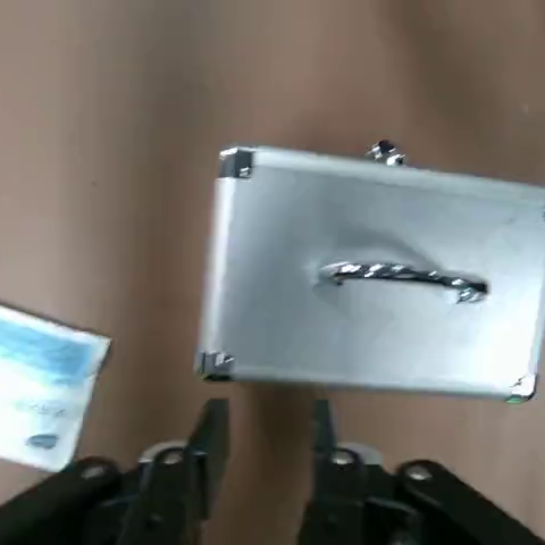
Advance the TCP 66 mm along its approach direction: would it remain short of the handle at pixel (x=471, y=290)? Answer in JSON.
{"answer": true}
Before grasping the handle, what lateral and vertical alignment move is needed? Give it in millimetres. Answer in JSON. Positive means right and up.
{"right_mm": 125, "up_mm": 25}
